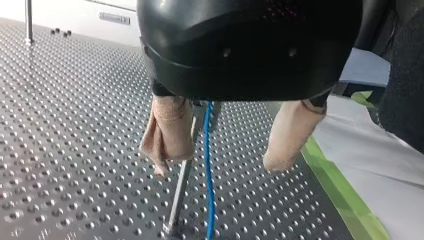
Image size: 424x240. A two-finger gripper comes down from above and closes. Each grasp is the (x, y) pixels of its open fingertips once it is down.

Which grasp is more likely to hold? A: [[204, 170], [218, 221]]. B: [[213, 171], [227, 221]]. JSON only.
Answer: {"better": "A", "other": "slips"}

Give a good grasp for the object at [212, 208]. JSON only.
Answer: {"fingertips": [[204, 169], [217, 221]]}

